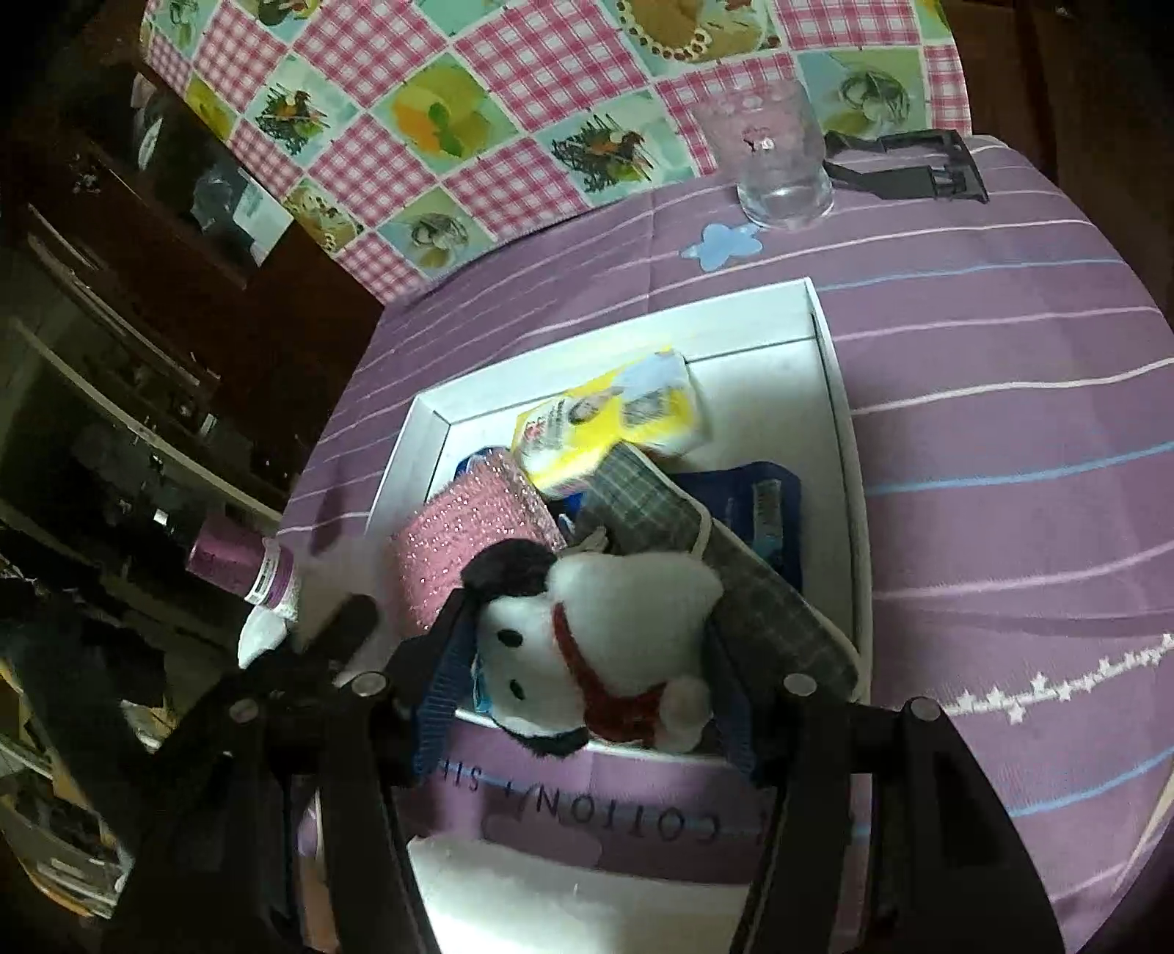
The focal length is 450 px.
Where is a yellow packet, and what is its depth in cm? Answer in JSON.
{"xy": [646, 402], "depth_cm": 20.6}
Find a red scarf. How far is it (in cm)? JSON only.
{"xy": [613, 717], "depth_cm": 9.6}
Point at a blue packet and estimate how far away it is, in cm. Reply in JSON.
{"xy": [752, 498], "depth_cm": 17.0}
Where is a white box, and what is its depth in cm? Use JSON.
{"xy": [760, 352], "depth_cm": 21.7}
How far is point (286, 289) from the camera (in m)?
0.606
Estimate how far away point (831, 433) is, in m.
0.176
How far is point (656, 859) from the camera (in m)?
0.126
